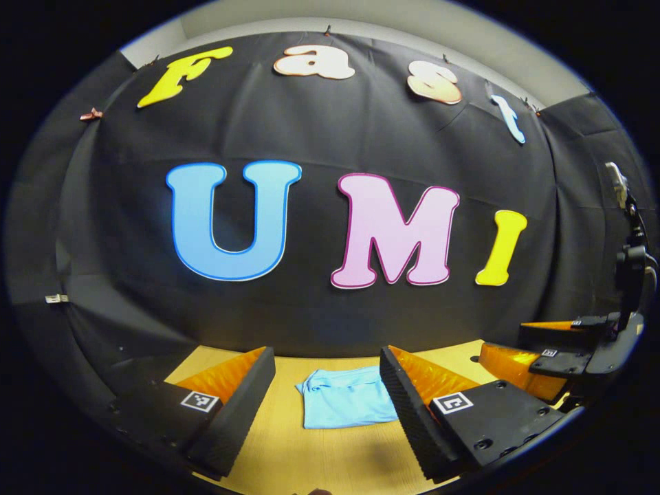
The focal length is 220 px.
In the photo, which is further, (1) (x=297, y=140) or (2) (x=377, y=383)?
(2) (x=377, y=383)

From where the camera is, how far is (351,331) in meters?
0.597

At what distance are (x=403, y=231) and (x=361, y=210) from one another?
12.1 cm

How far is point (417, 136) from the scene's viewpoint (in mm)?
506

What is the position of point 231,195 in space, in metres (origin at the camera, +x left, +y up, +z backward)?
(0.225, 0.135, -0.461)

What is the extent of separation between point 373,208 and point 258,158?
0.304 metres

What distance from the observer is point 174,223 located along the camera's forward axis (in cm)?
44.4

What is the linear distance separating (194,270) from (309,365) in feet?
1.536

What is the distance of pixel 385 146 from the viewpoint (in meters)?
0.499

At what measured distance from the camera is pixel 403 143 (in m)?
0.504

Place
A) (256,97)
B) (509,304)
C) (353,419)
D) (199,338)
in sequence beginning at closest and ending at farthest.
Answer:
(353,419), (256,97), (199,338), (509,304)

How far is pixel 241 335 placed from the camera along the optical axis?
0.576 m

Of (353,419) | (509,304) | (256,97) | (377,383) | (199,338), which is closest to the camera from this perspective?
(353,419)

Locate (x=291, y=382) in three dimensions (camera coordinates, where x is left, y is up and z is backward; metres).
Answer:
(0.113, -0.432, -0.515)

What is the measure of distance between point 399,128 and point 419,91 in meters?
0.213

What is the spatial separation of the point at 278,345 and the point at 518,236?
927 mm

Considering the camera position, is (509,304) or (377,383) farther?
(509,304)

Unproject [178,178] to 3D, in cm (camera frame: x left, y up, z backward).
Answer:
(37.3, 19.5, -42.9)

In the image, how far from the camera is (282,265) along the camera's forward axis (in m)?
0.506

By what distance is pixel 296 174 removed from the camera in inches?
18.78

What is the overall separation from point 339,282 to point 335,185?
258 millimetres

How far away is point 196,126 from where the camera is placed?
1.374 ft

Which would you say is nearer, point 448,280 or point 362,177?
point 362,177
